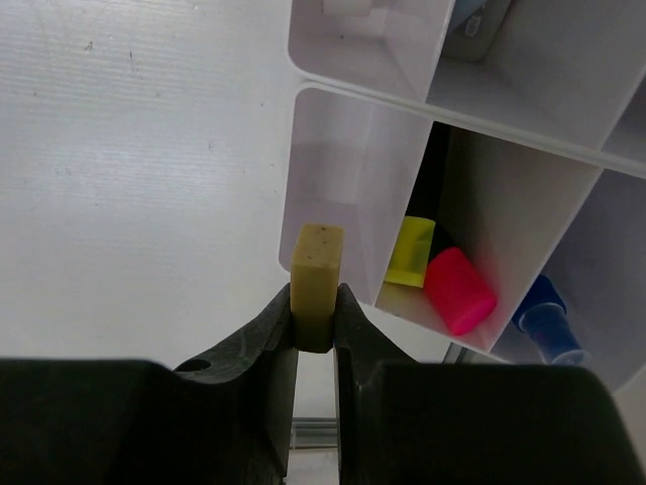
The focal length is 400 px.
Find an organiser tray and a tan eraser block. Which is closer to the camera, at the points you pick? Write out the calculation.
Organiser tray: at (334, 172), depth ≈ 23.9 cm
Tan eraser block: at (315, 266), depth ≈ 11.3 cm
Comparison: 11.3 < 23.9
Closer: tan eraser block
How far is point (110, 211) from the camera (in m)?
0.253
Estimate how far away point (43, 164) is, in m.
0.232
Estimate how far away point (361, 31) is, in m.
0.191
